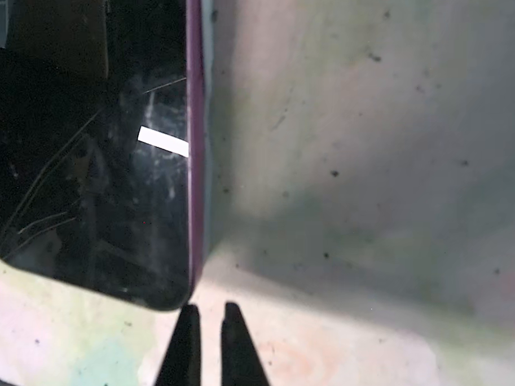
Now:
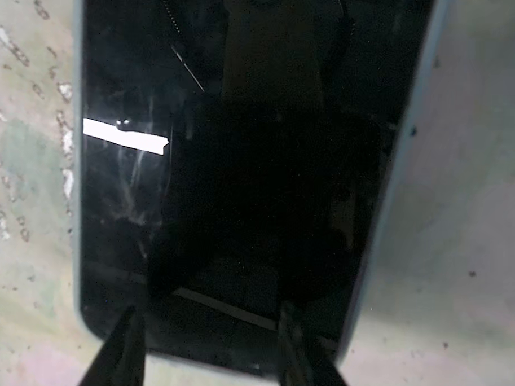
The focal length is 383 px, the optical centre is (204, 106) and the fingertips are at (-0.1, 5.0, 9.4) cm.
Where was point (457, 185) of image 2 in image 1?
[298, 76]
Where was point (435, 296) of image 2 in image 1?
[303, 201]
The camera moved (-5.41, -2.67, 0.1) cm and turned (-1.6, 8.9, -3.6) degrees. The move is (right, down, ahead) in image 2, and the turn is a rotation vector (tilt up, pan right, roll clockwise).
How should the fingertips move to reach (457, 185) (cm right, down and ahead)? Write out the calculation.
In image 1: (298, 76)
Lens distortion: small
Without the rotation = (298, 76) rotated by (1.6, -8.9, 3.6) degrees = (239, 70)
Shift in x = 239 − 457 = -218 px
Pixels from centre = 239 − 204 = 35 px
Depth = (focal length × move right − pixels from centre × move ahead) / shift = (383 × (-5.41) − 35 × 0.1) / (-218) = (-2072.03 − 3.5) / (-218) = -2075.53 / (-218) = 9.5 cm
Right of the camera ≈ 6.3 cm
Down from the camera ≈ 1.8 cm
Offset = (right, down, depth) − fingertips = (6.3, 1.8, 9.5) − (-0.1, 5.0, 9.4) = (6.4, -3.2, 0.1) cm
Would closing now pinch that exact spot? no
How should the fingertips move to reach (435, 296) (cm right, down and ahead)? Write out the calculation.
In image 1: (303, 201)
Lens distortion: small
Without the rotation = (303, 201) rotated by (1.6, -8.9, 3.6) degrees = (236, 191)
Shift in x = 236 − 435 = -199 px
Pixels from centre = 236 − 204 = 32 px
Depth = (focal length × move right − pixels from centre × move ahead) / shift = (383 × (-5.41) − 32 × 0.1) / (-199) = (-2072.03 − 3.2) / (-199) = -2075.23 / (-199) = 10.4 cm
Right of the camera ≈ 6.3 cm
Down from the camera ≈ 4.8 cm
Offset = (right, down, depth) − fingertips = (6.3, 4.8, 10.4) − (-0.1, 5.0, 9.4) = (6.4, -0.2, 1.0) cm
Would closing now pinch that exact spot? no
